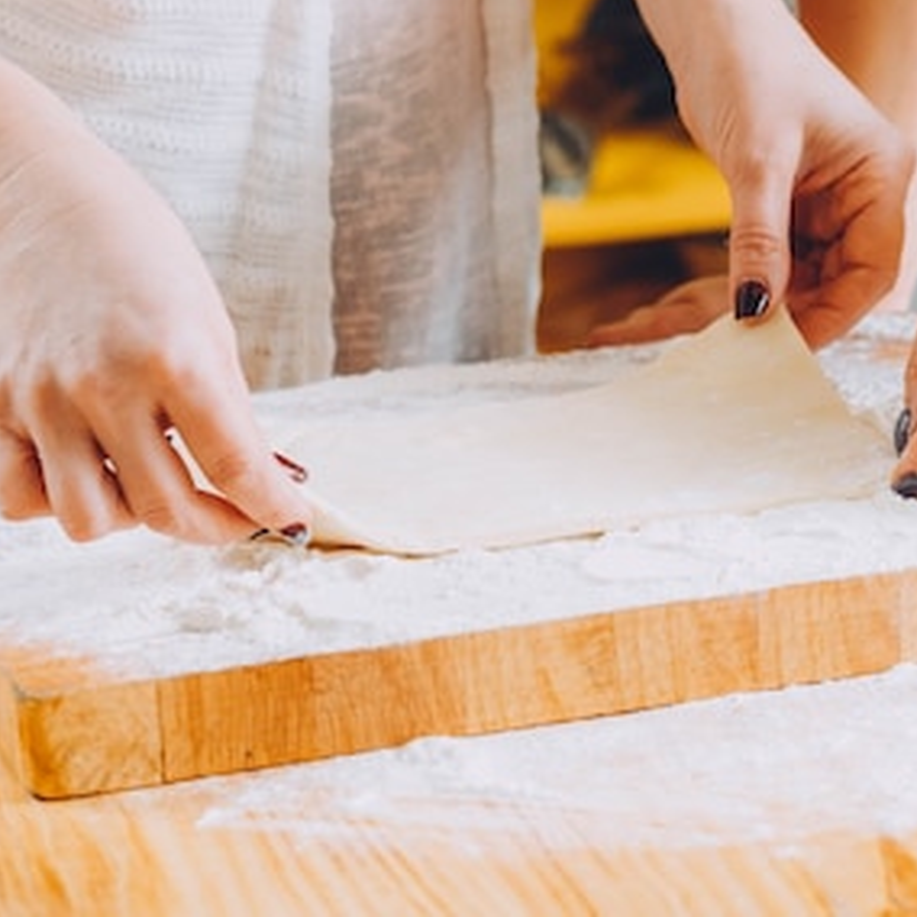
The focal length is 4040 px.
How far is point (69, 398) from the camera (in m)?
1.495
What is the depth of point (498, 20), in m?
2.022
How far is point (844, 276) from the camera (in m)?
1.867
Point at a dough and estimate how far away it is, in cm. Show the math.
Position in the image: (595, 453)
Opposite edges: (311, 492), (866, 421)
Apparent size = sqrt((866 - 311)**2 + (492 - 421)**2) = 560 px
True size ~ 23.3 cm
Depth = focal length * true size / apparent size = 4040 * 23.3 / 560 = 168.1 cm
